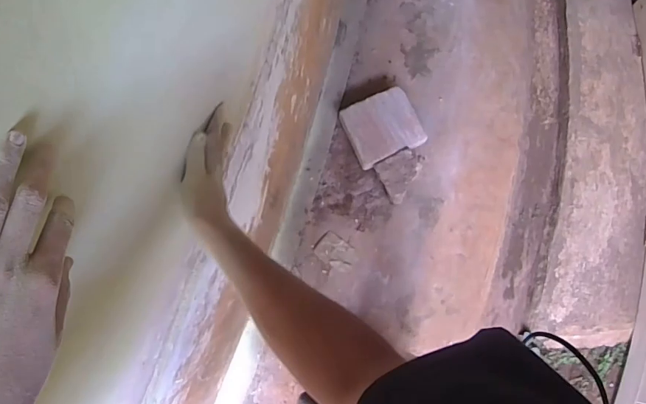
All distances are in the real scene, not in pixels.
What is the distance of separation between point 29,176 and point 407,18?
5.210 ft

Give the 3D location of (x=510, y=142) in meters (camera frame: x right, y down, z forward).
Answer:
(0.671, -0.188, 1.500)

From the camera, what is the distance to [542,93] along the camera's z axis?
159.5 cm

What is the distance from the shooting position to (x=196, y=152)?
521 mm

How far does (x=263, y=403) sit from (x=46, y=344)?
1.26 metres

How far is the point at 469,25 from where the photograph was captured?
1596 millimetres

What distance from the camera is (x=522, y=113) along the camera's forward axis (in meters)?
1.55

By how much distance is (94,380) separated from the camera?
45.3cm

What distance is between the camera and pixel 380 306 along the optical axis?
141.4cm

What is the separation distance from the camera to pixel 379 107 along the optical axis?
1.42 metres

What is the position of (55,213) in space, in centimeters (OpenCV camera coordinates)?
(-16.6, 1.0, 24.9)

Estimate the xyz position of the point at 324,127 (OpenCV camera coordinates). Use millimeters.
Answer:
(6, -246, 1494)

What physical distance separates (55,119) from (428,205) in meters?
1.29

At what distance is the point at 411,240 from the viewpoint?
143.1 cm

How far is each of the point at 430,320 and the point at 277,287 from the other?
1.05 meters

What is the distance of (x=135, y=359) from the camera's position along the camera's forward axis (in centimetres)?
55.7
